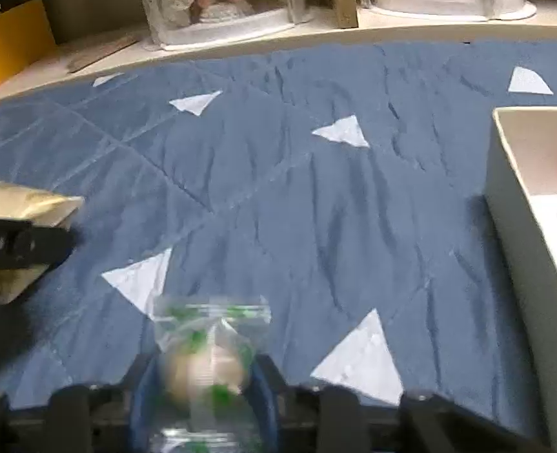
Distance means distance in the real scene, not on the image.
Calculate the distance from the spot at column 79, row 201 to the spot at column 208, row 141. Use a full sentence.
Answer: The distance of the spot at column 79, row 201 from the spot at column 208, row 141 is about 0.089 m.
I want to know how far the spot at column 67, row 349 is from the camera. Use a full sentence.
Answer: The estimated depth of the spot at column 67, row 349 from the camera is 0.175 m.
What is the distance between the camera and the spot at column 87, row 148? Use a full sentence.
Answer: The spot at column 87, row 148 appears at a camera distance of 0.296 m.
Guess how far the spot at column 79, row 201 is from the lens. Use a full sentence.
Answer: The spot at column 79, row 201 lies at roughly 0.227 m from the camera.
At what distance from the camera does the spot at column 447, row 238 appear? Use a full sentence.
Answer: As far as I can tell, the spot at column 447, row 238 is 0.204 m from the camera.
